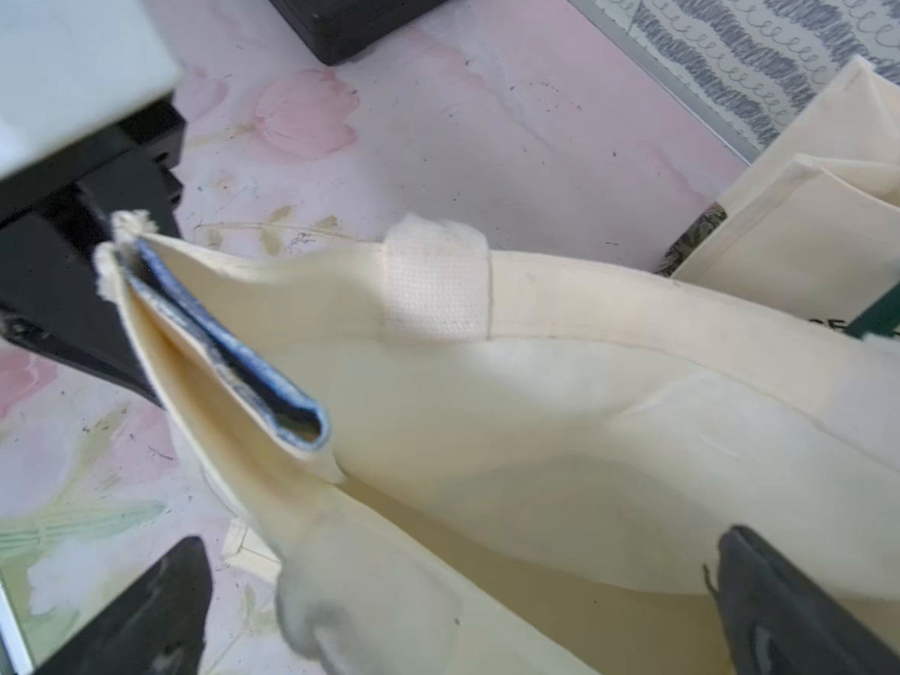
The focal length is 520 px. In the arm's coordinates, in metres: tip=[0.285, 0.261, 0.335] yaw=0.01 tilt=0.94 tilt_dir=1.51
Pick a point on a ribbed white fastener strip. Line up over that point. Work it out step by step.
Ribbed white fastener strip: at (439, 287)
Spot straight below the gripper: (417, 552)
Error right in the picture ≈ -0.003 m
Error up in the picture ≈ 0.075 m
Picture right, in the arm's axes = (cos(yaw), sin(yaw)) = (cos(0.01), sin(0.01)) = (1.000, 0.010)
Picture up, in the arm's axes = (-sin(yaw), cos(yaw)) = (-0.010, 1.000)
Move = error right × picture right + error up × picture up = -0.003 × (1.000, 0.010) + 0.075 × (-0.010, 1.000) = (-0.004, 0.075) m
Goal = tip + move = (0.285, 0.261) + (-0.004, 0.075) = (0.281, 0.336) m
Distance to move = √((-0.004)² + 0.075²) = 0.075 m
Already lined up (within 0.02 m)? 0.075 ≥ 0.02, so no
